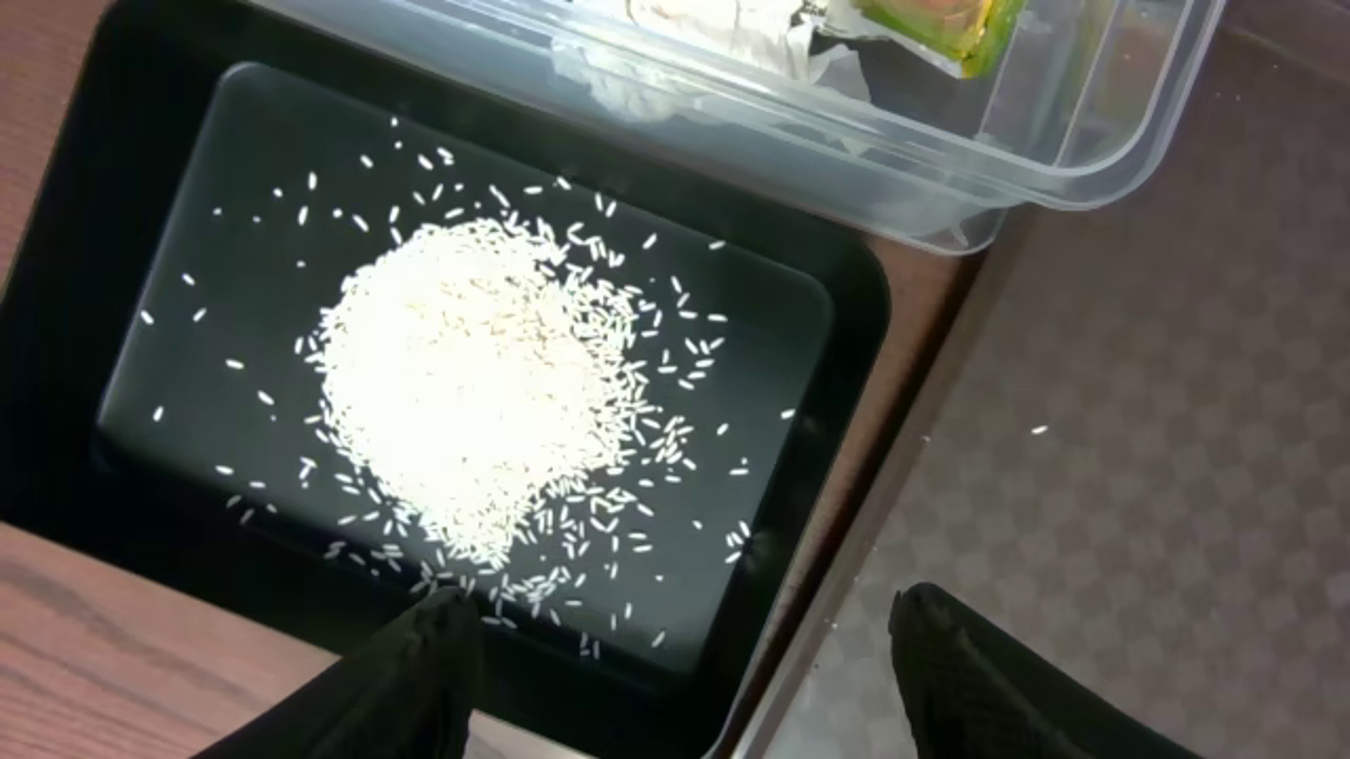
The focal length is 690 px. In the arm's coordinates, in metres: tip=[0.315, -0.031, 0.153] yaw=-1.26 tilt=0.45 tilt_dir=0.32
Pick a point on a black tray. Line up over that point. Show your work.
Black tray: at (114, 488)
Spot straight below the gripper: (677, 469)
Gap right in the picture ≈ -0.218 m
Gap up in the picture ≈ -0.011 m
Picture right, in the arm's axes = (cos(yaw), sin(yaw)) = (cos(-1.26), sin(-1.26)) = (0.306, -0.952)
Picture up, in the arm's axes = (-sin(yaw), cos(yaw)) = (0.952, 0.306)
Move = gap right × picture right + gap up × picture up = -0.218 × (0.306, -0.952) + (-0.011) × (0.952, 0.306) = (-0.077, 0.204) m
New position = tip + move = (0.315, -0.031) + (-0.077, 0.204) = (0.238, 0.173) m
Length of the move = √((-0.077)² + 0.204²) = 0.218 m
Already lined up (within 0.02 m)? 0.218 ≥ 0.02, so no
